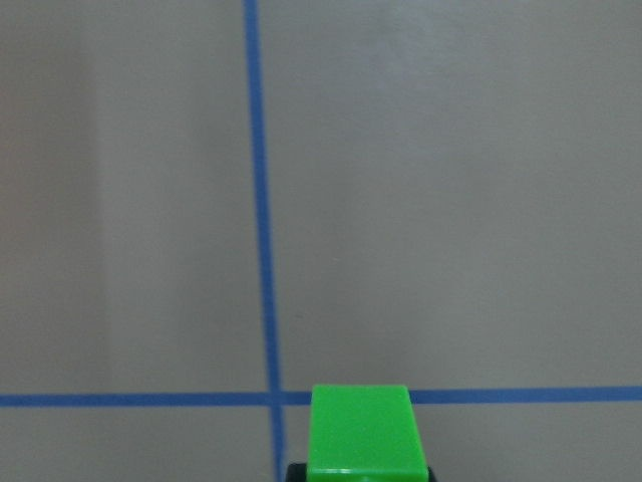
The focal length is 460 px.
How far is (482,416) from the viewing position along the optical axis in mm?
313

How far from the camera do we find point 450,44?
0.307 meters

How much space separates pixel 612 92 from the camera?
0.297 metres

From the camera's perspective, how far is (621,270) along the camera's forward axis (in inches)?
11.83

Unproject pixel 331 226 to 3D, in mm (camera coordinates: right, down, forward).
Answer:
(6, -9, 318)

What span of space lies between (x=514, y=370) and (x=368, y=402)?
200 millimetres

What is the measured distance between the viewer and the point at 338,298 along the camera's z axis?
0.319 metres

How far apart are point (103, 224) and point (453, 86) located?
26.2cm

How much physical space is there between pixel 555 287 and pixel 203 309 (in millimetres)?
240

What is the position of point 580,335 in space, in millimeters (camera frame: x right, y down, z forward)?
(170, 63, 304)

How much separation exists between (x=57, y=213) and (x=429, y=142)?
0.887 feet

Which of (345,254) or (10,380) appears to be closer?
(345,254)

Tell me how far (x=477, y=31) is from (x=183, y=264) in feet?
0.836

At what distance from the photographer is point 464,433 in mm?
314

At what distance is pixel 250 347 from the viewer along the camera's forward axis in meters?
0.326

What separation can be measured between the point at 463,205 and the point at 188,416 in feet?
0.799

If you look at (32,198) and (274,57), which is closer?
(274,57)

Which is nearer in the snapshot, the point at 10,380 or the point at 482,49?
the point at 482,49

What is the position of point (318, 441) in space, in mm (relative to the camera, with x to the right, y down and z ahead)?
(-1, 58, 132)

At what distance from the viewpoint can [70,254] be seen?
338 millimetres

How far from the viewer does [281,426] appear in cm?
32.6
